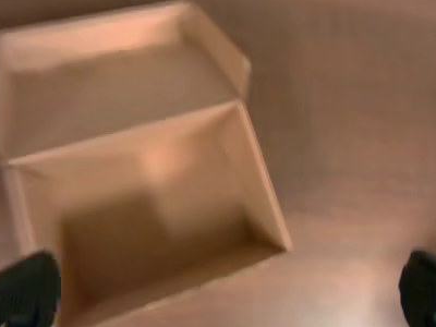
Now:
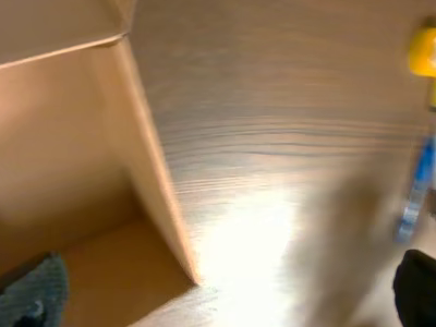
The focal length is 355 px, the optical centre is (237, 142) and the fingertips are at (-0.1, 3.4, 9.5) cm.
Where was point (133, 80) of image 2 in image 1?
[252, 134]
